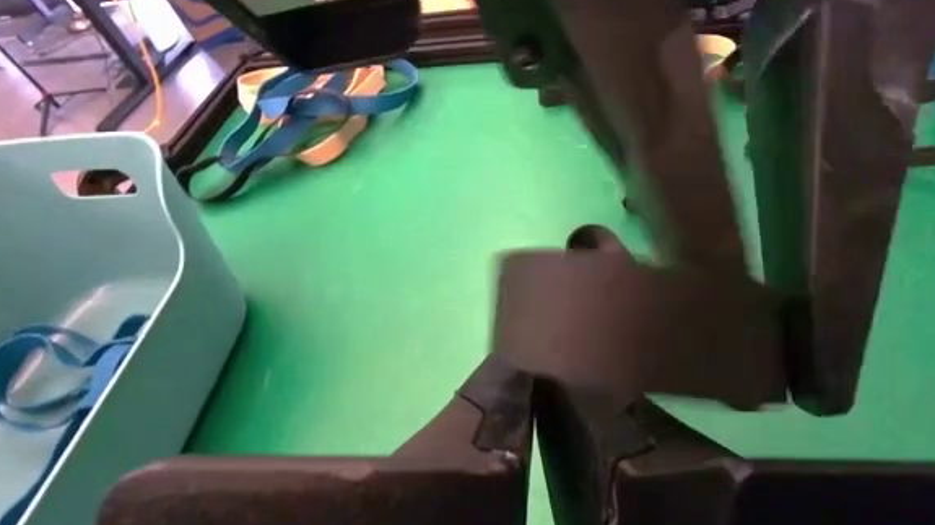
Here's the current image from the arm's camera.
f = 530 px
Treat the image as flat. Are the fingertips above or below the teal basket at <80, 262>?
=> below
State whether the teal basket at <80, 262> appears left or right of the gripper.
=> left
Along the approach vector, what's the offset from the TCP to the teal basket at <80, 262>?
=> 9 inches
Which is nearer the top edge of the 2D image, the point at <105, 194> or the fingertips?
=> the point at <105, 194>
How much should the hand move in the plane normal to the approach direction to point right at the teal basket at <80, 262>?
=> left 11 inches, down 3 inches
